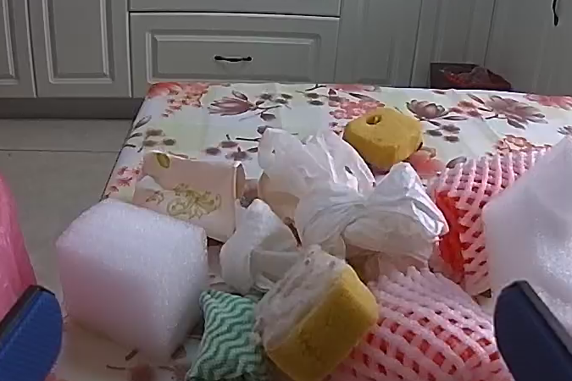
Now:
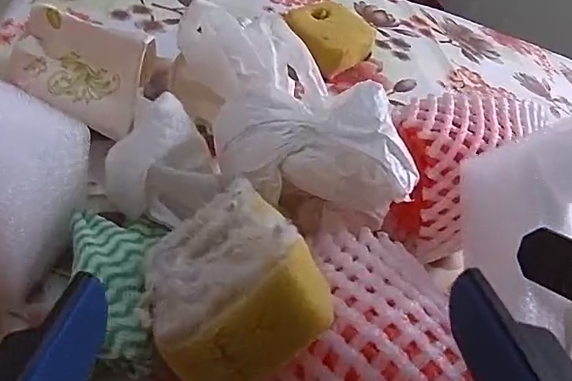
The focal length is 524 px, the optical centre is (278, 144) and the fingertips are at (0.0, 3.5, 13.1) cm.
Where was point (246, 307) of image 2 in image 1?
[317, 313]
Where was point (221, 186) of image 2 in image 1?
[302, 255]
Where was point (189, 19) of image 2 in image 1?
[264, 145]
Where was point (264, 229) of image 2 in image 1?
[325, 267]
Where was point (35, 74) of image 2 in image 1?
[156, 203]
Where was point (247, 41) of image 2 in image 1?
[308, 153]
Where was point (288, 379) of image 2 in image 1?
[359, 367]
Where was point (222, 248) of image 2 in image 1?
[301, 285]
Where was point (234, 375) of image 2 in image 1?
[316, 361]
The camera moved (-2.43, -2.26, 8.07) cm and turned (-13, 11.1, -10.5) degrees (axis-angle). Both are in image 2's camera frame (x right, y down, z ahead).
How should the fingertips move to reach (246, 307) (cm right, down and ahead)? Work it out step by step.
Same point in image 1: (317, 313)
Lens distortion: small
Corrected for the turn = (317, 313) rotated by (13, -11.1, 10.5) degrees = (196, 185)
Shift in y = 185 - 307 = -122 px
Pixels from centre = 185 - 144 = 41 px
Depth = (focal length × move down - pixels from centre × move ahead) / shift = (524 × (-2.26) - 41 × 8.07) / (-122) = (-1184.24 - 330.87) / (-122) = -1515.11 / (-122) = 12.4 cm
Right of the camera = (x - centre x) × depth / focal length = (246 - 278) × 12.4 / 524 = -0.8 cm
Down from the camera = (y - centre y) × depth / focal length = (307 - 144) × 12.4 / 524 = 3.9 cm
Offset = (right, down, depth) - fingertips = (-0.8, 3.9, 12.4) - (0.0, 3.5, 13.1) = (-0.8, 0.4, -0.7) cm
Would closing now pinch that exact spot? yes
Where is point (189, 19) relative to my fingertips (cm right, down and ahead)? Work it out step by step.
Same point in image 1: (264, 145)
Lens distortion: too large to triangulate
Depth ≈ 25.1 cm
Right of the camera ≈ -4.4 cm
Down from the camera ≈ -6.2 cm
Offset = (right, down, depth) - fingertips = (-4.4, -6.2, 25.1) - (0.0, 3.5, 13.1) = (-4.4, -9.7, 12.0) cm
Would closing now pinch that exact spot? no
